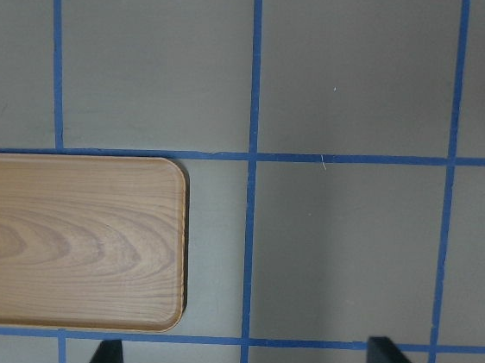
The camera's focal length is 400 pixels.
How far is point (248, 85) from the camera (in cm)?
48.7
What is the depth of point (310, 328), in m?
0.518
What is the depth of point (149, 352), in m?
0.529
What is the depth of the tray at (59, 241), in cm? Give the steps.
Physical span ≈ 22.4 cm
Edges: (61, 326), (66, 156)
Span in pixels = √((66 − 61)² + (326 − 156)²) = 170 px
Depth = focal length × physical span ÷ span in pixels = 400 × 22.4 ÷ 170 = 52.7 cm
